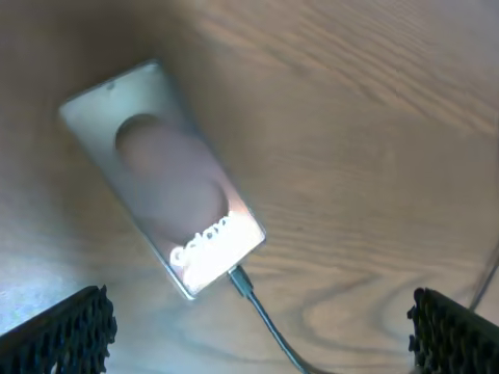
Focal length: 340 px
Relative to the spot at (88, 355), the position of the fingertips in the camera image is higher.
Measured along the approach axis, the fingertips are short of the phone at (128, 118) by 6 in.
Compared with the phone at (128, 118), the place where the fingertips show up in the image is lower.
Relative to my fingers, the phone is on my left.
